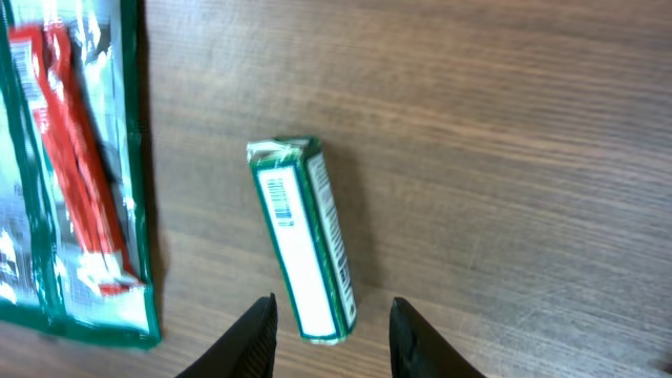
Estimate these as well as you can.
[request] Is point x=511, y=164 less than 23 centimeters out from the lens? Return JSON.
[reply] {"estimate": true}
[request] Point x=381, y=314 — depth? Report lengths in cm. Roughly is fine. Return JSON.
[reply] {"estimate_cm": 19}
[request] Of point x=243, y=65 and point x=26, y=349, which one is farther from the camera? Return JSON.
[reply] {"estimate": "point x=26, y=349"}
